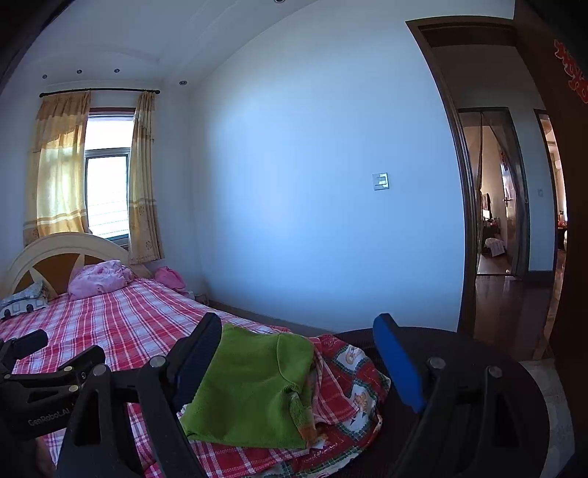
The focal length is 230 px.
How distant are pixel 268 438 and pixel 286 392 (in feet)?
0.294

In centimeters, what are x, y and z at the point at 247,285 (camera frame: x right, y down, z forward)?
(-40.3, 29.2, 184.9)

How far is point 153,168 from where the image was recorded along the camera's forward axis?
1.811 metres

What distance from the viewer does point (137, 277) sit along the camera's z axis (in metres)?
1.696

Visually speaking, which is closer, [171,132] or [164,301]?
[164,301]

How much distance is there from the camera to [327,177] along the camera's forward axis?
125.7 cm

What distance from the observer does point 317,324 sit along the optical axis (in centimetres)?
148.5

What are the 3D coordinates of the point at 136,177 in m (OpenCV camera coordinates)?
(-1.491, -0.691, 1.633)

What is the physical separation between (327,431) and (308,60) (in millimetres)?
1840

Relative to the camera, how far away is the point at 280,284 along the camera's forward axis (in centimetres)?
162.2

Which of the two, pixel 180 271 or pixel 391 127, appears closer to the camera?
pixel 391 127

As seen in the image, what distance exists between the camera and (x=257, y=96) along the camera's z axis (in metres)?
1.460

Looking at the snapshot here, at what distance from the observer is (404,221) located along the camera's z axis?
1046mm

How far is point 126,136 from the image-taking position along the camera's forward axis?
1645 mm

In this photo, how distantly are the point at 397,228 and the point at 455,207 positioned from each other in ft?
1.087

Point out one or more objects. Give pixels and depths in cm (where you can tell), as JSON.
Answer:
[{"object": "open doorway", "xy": [499, 235]}, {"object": "patterned cloth", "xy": [352, 378], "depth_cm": 36.0}]

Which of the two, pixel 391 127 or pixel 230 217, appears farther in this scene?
pixel 230 217

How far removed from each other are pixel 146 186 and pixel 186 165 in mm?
530
